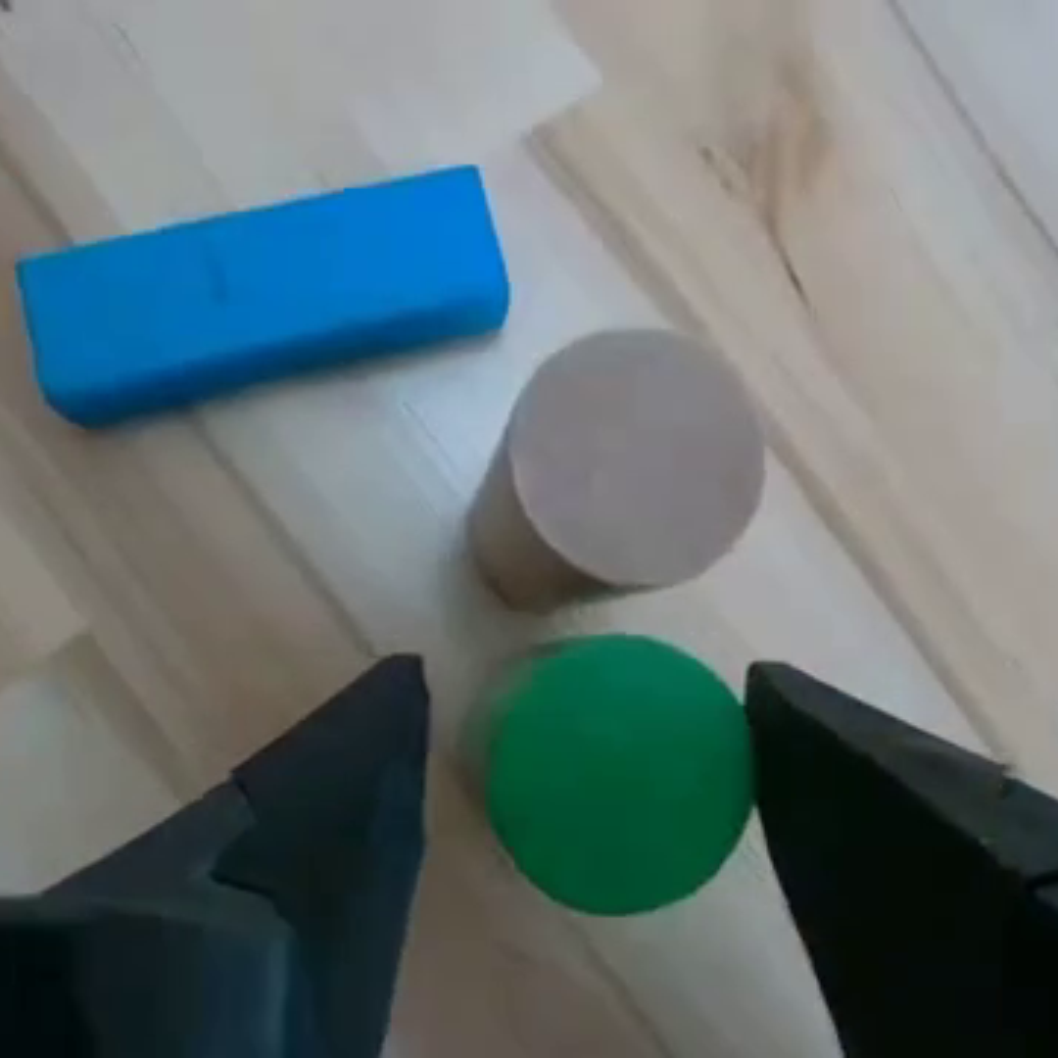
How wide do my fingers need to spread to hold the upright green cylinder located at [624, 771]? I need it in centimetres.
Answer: 2.9 centimetres
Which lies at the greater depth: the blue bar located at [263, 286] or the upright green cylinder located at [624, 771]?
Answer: the blue bar
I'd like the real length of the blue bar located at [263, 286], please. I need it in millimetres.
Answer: 76 millimetres
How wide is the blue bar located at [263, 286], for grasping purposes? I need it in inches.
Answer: 1.1 inches
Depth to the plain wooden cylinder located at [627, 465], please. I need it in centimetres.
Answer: 11.0 centimetres
